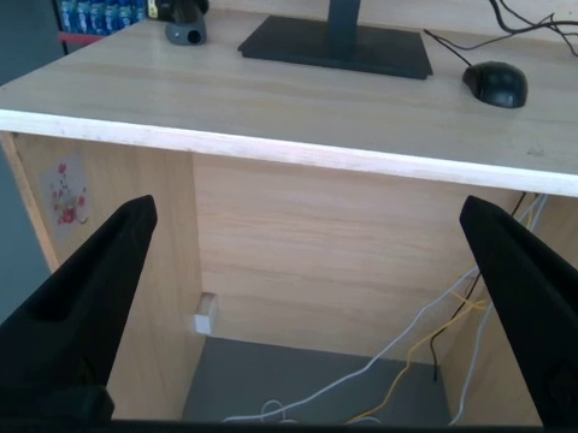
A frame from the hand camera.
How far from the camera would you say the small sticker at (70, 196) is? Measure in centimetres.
44.8 cm.
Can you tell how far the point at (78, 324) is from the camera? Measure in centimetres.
7.6 cm.
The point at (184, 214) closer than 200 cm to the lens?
Yes.
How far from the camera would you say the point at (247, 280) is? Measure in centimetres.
100.9 cm.
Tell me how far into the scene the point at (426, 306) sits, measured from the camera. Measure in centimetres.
101.0 cm.
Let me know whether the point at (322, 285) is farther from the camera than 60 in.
No.
